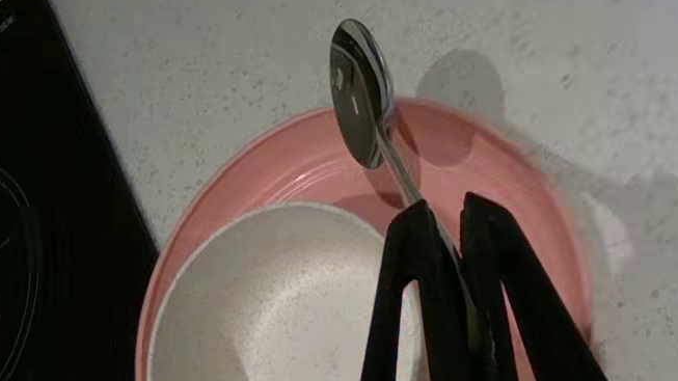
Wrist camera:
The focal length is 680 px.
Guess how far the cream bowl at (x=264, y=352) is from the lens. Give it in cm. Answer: 29.7cm.
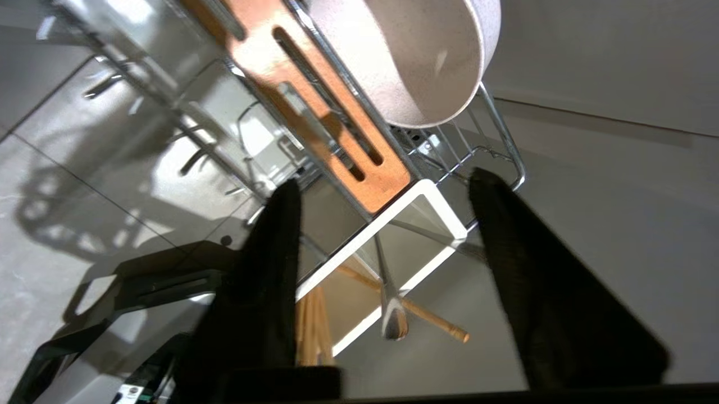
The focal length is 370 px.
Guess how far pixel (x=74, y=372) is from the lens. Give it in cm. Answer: 59.5cm.
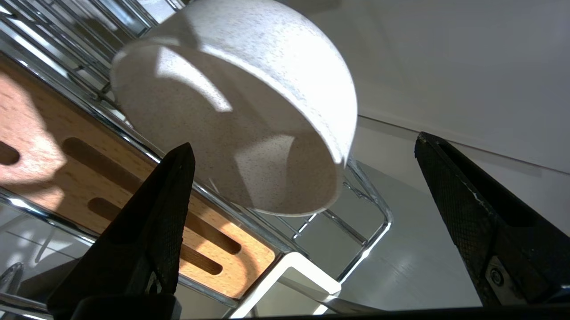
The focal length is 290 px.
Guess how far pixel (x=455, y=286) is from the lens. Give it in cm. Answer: 20.9cm.
